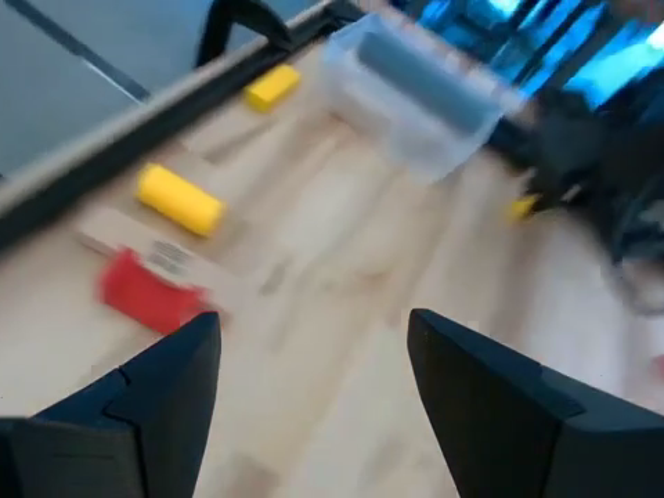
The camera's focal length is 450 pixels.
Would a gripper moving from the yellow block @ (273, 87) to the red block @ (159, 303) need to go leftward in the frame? yes
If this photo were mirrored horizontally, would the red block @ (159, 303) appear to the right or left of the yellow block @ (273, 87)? right
